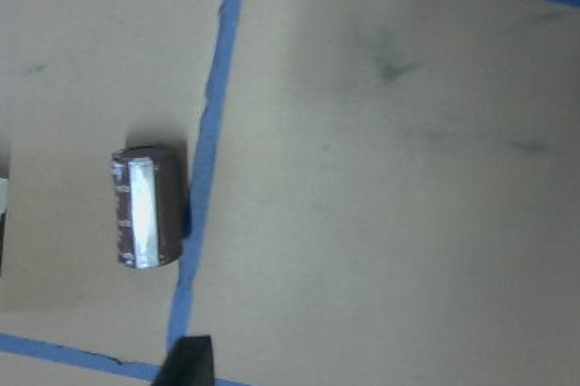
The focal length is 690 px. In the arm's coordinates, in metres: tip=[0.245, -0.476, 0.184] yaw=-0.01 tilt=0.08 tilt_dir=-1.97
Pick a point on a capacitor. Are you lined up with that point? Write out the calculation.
Capacitor: pixel (146, 173)
Spot straight below the gripper: (401, 151)
Offset right in the image ≈ -0.119 m
Offset up in the image ≈ -0.004 m
Image right, in the arm's axes = (cos(yaw), sin(yaw)) = (cos(-0.01), sin(-0.01)) = (1.000, -0.010)
Image up, in the arm's axes = (-sin(yaw), cos(yaw)) = (0.010, 1.000)
Move = offset right × image right + offset up × image up = -0.119 × (1.000, -0.010) + (-0.004) × (0.010, 1.000) = (-0.119, -0.003) m
Target = tip + move = (0.245, -0.476) + (-0.119, -0.003) = (0.126, -0.479) m
Length of the move = √((-0.119)² + (-0.003)²) = 0.119 m
Lined up (within 0.02 m)? 0.119 ≥ 0.02, so no
